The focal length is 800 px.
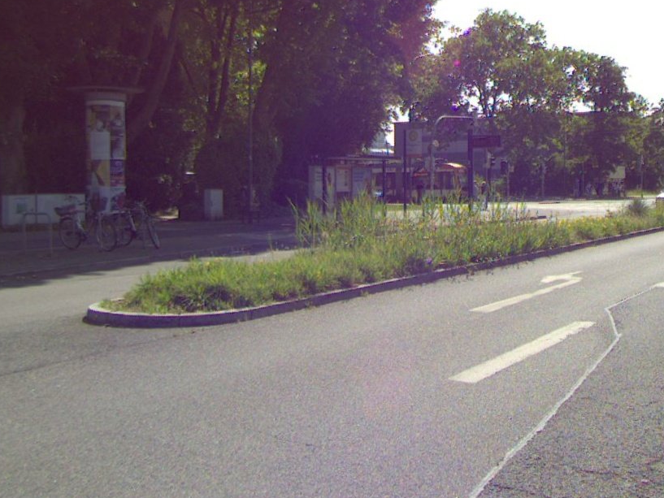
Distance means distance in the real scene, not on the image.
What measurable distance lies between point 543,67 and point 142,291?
71.1m

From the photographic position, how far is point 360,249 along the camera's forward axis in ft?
37.1

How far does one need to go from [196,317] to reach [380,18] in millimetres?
28953

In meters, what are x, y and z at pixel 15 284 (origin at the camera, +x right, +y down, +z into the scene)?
(-4.47, 0.45, 12.25)

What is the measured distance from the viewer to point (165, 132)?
35.3m

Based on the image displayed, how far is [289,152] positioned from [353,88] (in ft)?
14.5

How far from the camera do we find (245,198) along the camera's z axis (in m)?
28.2

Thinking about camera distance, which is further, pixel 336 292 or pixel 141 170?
pixel 141 170

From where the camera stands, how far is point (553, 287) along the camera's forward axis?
10205 mm

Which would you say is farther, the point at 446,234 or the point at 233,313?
the point at 446,234

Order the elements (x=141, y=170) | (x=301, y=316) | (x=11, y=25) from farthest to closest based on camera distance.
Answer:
1. (x=141, y=170)
2. (x=11, y=25)
3. (x=301, y=316)

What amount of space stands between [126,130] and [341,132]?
39.7 feet

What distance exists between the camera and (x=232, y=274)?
9.05 meters

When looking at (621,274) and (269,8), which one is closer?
(621,274)

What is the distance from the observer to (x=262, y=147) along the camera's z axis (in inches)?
1267

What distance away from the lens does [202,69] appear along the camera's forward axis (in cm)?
4526

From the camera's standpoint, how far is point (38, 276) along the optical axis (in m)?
13.6

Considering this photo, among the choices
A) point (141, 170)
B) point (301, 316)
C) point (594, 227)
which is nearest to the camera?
point (301, 316)

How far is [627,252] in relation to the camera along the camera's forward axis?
1495 cm

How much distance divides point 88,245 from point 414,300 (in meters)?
10.9

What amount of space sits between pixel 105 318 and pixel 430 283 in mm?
4200

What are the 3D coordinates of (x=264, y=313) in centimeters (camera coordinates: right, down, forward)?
(-67, 64, 850)

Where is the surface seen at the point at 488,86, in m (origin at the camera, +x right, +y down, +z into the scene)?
(15.38, -15.38, 76.70)
